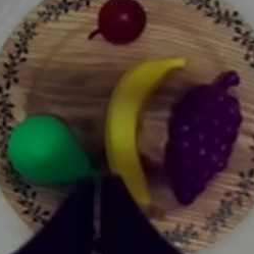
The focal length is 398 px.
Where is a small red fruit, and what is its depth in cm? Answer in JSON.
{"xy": [120, 19], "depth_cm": 37.2}
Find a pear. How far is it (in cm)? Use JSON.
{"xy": [44, 150], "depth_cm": 34.7}
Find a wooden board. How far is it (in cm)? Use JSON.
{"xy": [54, 76], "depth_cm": 40.8}
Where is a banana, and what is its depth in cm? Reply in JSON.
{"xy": [131, 128], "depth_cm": 36.4}
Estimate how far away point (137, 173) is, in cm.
36.5
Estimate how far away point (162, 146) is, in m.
0.389
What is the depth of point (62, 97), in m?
0.405
